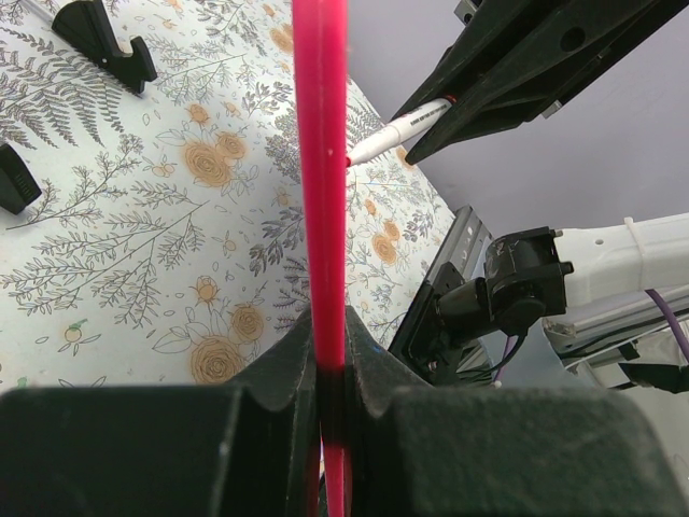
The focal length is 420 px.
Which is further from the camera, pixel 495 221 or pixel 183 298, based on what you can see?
pixel 495 221

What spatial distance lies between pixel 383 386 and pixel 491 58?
161 mm

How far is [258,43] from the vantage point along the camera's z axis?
502 millimetres

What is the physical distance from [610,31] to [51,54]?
348 mm

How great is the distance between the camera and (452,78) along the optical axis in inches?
7.24

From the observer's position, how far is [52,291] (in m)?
0.23

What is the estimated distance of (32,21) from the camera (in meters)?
0.30

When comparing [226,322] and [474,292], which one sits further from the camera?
[474,292]

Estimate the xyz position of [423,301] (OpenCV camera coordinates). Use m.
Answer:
(0.101, 0.044, 0.486)

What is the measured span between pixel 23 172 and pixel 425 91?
0.21m

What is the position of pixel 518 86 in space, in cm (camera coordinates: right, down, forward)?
(8.5, -8.2, 19.6)

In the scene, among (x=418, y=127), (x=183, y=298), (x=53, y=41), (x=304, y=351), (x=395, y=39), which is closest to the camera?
(x=304, y=351)

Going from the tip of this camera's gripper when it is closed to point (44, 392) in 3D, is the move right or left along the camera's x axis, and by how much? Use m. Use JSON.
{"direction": "left", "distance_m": 0.022}

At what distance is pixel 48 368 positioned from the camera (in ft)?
0.70

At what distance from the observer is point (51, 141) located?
27.0cm

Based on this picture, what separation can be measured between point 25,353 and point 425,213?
501 mm

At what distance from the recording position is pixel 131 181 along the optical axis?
0.30 metres

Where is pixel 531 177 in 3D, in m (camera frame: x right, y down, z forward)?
(0.306, -0.134, 0.659)

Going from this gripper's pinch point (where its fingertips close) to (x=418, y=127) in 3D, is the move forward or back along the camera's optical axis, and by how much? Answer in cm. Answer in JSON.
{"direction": "forward", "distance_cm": 2.7}

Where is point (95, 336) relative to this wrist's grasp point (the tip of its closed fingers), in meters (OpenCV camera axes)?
(-0.135, 0.024, 0.087)

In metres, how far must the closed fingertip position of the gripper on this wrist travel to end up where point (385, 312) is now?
0.29

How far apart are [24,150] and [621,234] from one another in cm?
47.2

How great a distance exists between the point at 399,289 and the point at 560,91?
0.29 meters

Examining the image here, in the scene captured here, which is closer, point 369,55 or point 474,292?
point 474,292

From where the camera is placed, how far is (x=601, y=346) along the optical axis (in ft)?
2.28

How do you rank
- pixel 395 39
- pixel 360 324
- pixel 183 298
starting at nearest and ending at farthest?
pixel 360 324 < pixel 183 298 < pixel 395 39

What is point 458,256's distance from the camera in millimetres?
606
